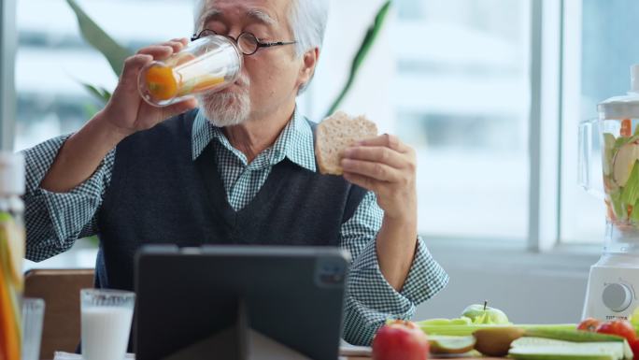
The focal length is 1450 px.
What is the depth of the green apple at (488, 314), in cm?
209.4
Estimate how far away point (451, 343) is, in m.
1.93
